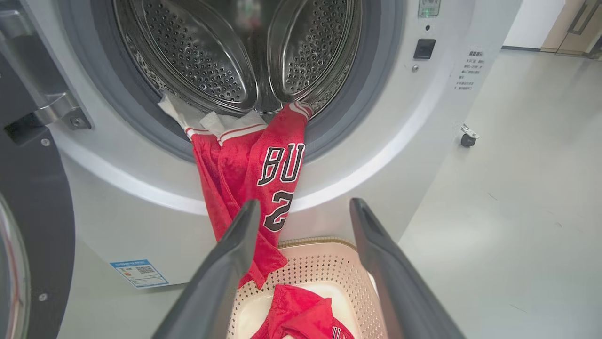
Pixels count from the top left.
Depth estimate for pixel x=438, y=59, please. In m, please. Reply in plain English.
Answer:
The distance from the camera to pixel x=438, y=59 is 0.256 meters.
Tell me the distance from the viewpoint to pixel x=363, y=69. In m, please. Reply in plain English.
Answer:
From the lens, pixel x=363, y=69 is about 0.265 meters away.
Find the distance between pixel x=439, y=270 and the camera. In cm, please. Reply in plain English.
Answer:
From the viewpoint of this photo, pixel x=439, y=270 is 52.7 centimeters away.
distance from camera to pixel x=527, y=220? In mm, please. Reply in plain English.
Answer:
From the viewpoint of this photo, pixel x=527, y=220 is 654 millimeters away.
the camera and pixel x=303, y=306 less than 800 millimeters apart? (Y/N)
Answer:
Y
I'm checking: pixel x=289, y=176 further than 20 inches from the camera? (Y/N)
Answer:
N
